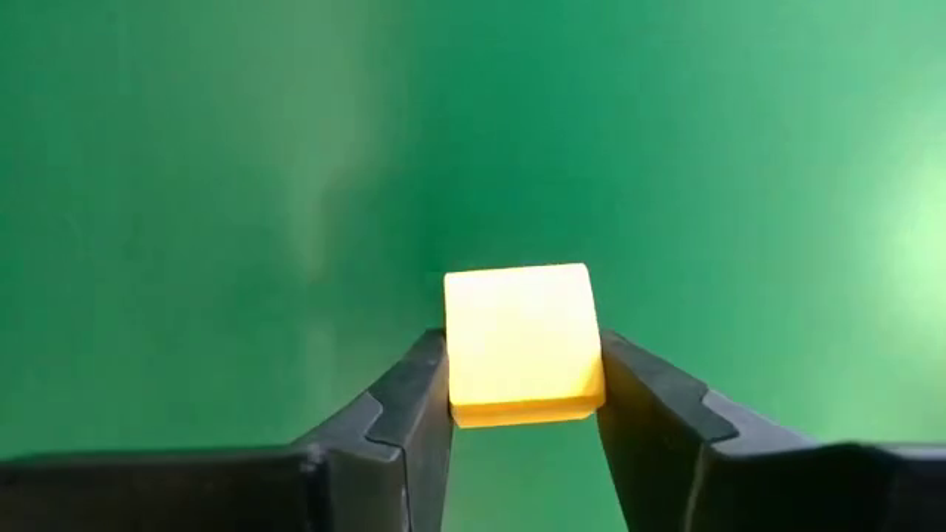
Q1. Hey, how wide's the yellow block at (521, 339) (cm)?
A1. 3.0 cm

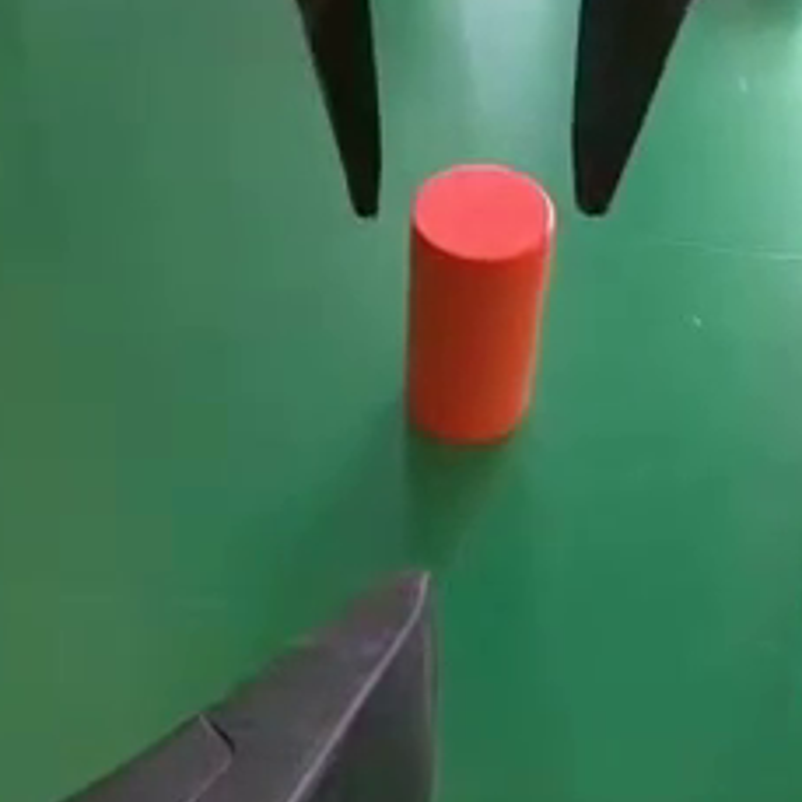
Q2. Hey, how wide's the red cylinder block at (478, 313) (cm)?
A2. 2.7 cm

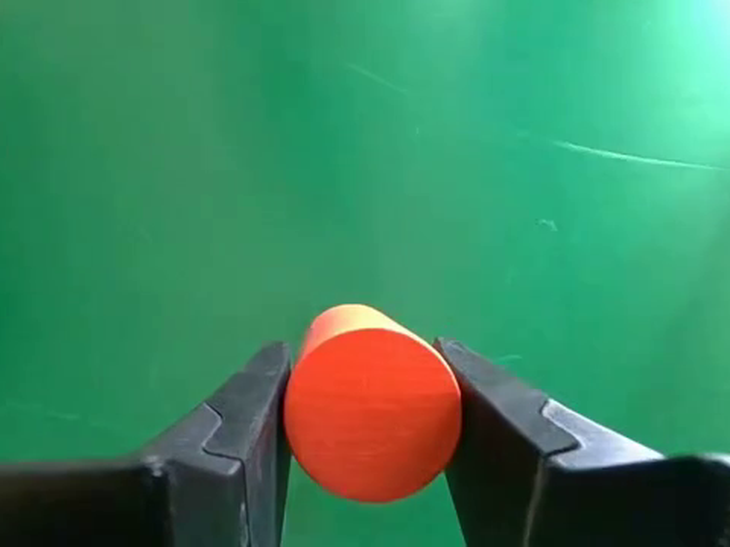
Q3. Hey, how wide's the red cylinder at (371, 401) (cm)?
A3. 3.1 cm

